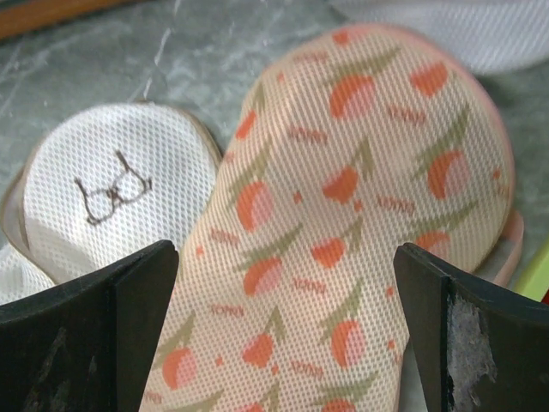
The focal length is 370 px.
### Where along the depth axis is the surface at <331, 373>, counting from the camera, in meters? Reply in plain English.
Relative to the camera, the surface at <331, 373> sits at a depth of 0.228 meters.

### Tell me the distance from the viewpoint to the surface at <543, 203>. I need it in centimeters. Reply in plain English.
The depth of the surface at <543, 203> is 22.7 centimeters.

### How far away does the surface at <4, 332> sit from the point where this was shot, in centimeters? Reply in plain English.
The surface at <4, 332> is at a depth of 6.6 centimeters.

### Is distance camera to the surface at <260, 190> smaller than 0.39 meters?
yes

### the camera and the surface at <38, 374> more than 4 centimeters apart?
yes

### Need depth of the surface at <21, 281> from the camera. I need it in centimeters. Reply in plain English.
In camera coordinates, the surface at <21, 281> has a depth of 30.8 centimeters.

